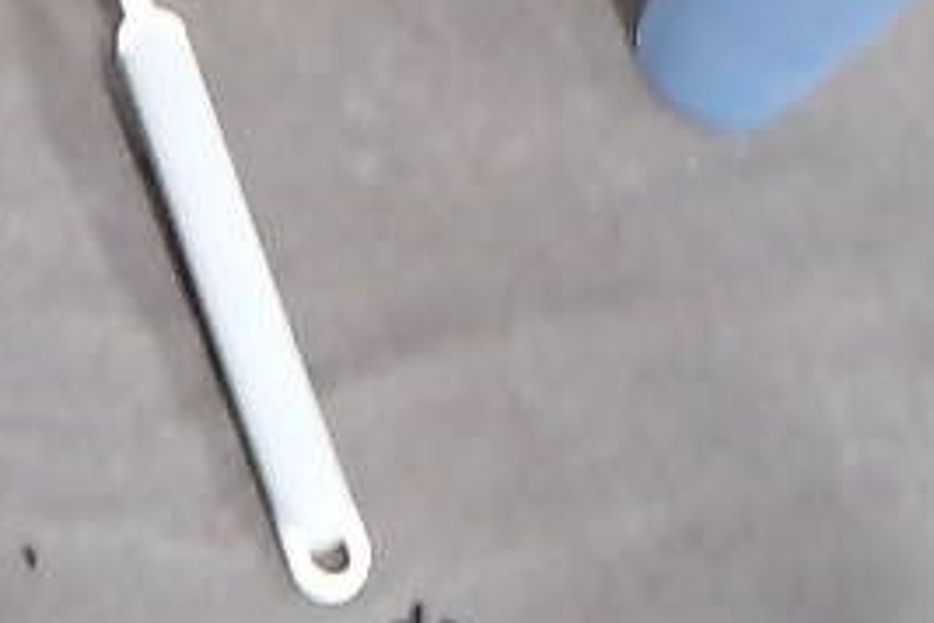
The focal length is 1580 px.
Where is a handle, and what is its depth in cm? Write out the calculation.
Location: (313, 512)
Endpoints: (136, 16), (344, 599)
Size in the image = sqrt((344 - 136)^2 + (599 - 16)^2) = 619 px
Actual size: about 16.5 cm
Depth = focal length * actual size / size in the image = 1580 * 16.5 / 619 = 42.1 cm
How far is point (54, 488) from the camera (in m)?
0.371
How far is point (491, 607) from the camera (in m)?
0.397
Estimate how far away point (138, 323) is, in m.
0.403
